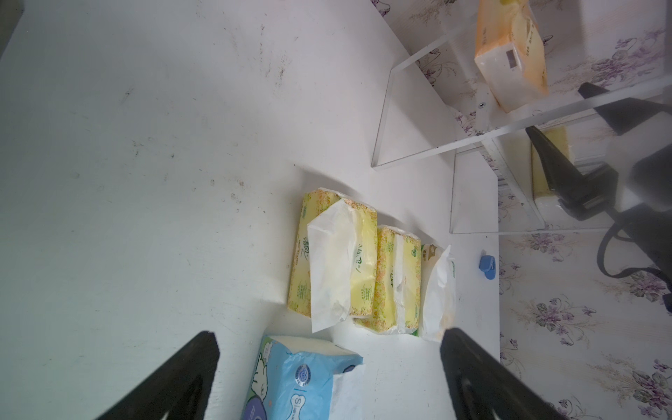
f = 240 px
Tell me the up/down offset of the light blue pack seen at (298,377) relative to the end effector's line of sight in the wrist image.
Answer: down by 12.4 centimetres
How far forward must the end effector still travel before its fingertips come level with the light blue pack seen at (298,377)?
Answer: approximately 5.5 centimetres
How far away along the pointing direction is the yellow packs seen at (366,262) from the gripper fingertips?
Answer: approximately 16.1 centimetres
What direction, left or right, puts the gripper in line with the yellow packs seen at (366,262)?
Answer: right
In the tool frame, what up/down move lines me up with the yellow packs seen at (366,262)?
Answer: down by 9.4 centimetres
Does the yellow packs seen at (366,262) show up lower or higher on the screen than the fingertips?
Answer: higher
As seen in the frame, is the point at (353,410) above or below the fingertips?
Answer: below
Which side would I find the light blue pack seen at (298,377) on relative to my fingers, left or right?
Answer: left
